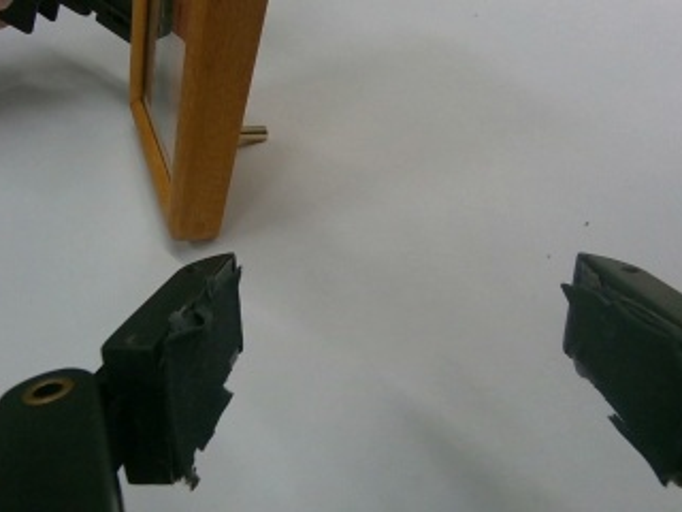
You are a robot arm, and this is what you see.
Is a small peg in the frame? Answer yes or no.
yes

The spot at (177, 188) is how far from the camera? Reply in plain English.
I'd say 18.9 cm.

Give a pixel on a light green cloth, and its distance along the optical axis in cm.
There isn't a light green cloth in this view.

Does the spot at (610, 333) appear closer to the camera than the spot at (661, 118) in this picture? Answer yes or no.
yes

